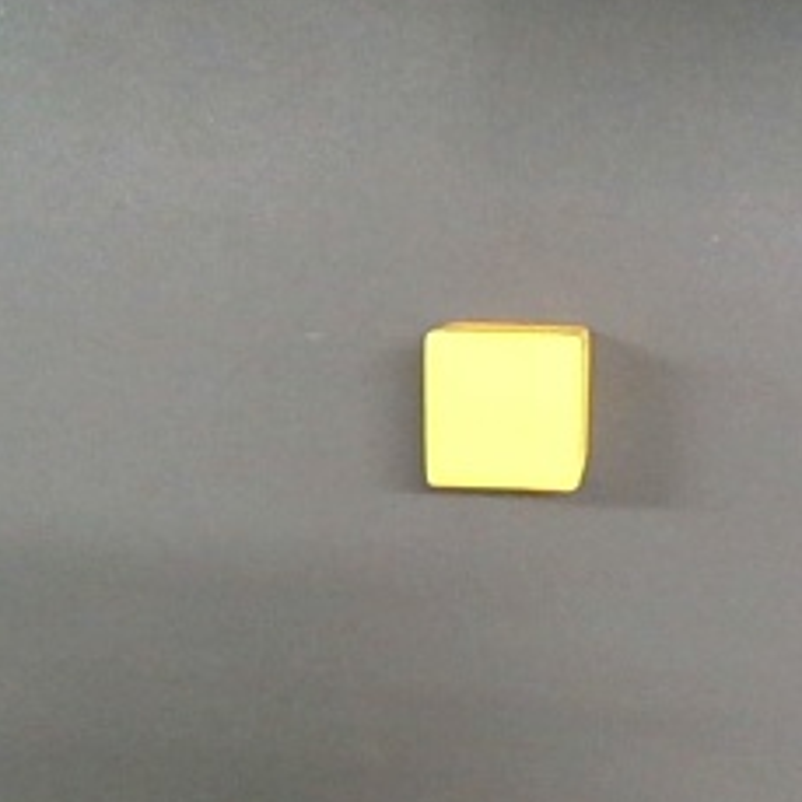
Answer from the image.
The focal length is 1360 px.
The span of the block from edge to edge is 5.1 cm.
